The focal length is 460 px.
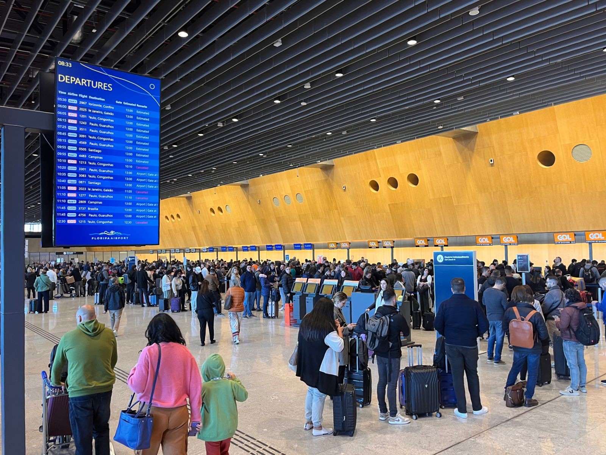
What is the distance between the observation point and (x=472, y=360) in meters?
5.13

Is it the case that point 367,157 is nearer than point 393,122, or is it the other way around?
point 393,122

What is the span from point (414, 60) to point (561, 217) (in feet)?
39.1

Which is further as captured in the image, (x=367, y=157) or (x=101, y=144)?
(x=367, y=157)

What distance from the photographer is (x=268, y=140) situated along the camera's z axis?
17156mm

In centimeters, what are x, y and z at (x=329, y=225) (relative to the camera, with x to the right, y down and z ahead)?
(158, -15, 2722)

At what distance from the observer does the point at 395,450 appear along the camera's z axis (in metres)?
4.36

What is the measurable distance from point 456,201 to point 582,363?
1537 centimetres

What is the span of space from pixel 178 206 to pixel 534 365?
3722 centimetres

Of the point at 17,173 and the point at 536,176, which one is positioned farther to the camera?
the point at 536,176

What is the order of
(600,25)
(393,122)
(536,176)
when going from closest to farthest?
(600,25)
(393,122)
(536,176)

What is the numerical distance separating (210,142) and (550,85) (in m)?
11.0

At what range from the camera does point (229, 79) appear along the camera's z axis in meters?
10.3

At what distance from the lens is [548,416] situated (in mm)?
5215

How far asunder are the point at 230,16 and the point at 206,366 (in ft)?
20.1

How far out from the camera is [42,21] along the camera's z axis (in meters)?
8.88

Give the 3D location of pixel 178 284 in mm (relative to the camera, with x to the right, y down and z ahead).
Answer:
(-4270, 1950, 15719)

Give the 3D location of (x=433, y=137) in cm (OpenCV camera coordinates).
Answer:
(578, -400, 2041)

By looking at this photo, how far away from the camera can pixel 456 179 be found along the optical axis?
20.4 m

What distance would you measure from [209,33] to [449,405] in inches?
283

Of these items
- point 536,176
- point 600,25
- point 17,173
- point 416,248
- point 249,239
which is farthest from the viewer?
point 249,239

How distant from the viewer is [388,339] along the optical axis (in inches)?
193

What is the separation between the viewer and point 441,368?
5.74 m
